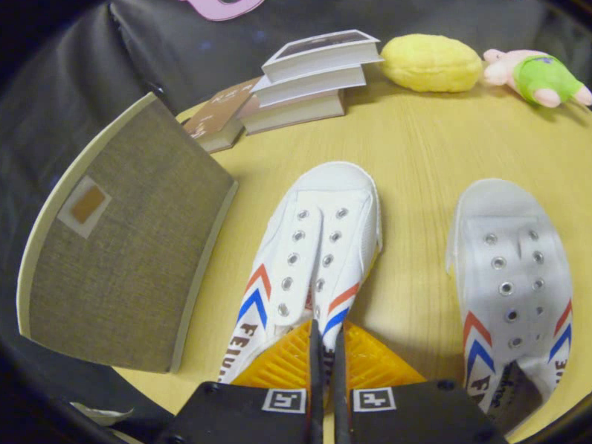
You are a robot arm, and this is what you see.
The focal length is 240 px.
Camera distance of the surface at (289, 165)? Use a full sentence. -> The surface at (289, 165) sits 29.5 cm from the camera.
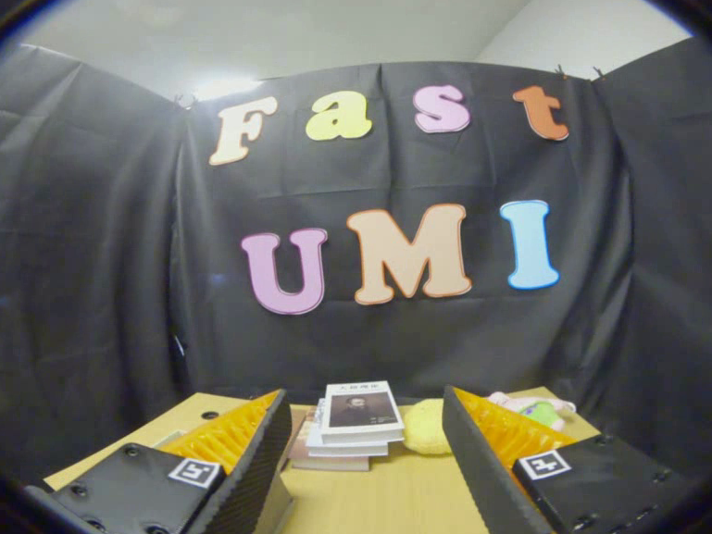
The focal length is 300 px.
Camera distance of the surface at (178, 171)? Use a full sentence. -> The surface at (178, 171) sits 110.2 cm from the camera.
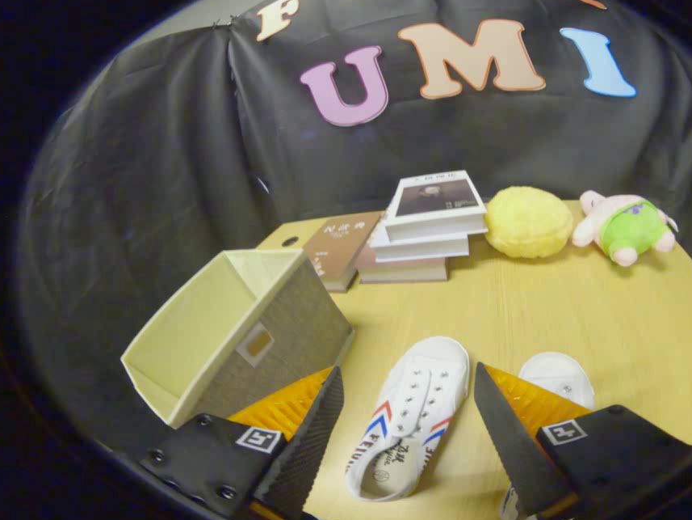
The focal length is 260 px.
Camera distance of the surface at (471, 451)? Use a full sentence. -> The surface at (471, 451) sits 17.2 cm from the camera.
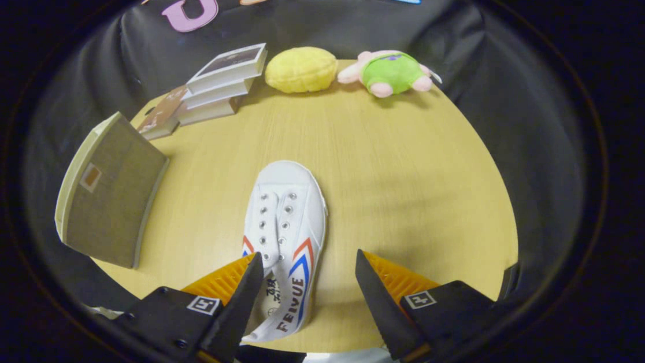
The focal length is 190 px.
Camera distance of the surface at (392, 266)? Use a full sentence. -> The surface at (392, 266) sits 11.7 cm from the camera.
